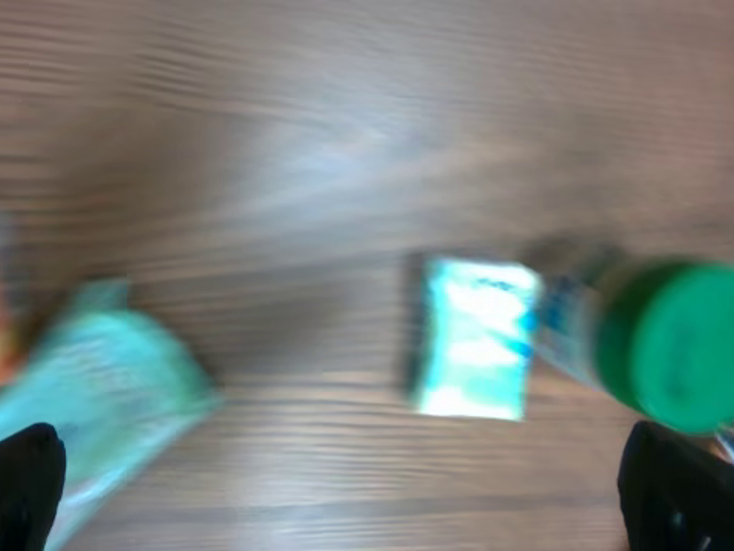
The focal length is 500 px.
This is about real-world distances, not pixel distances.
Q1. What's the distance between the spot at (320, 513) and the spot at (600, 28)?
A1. approximately 273 millimeters

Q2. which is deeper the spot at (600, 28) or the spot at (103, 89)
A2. the spot at (600, 28)

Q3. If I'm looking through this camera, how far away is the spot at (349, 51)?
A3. approximately 212 millimeters

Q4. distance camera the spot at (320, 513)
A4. approximately 254 millimeters

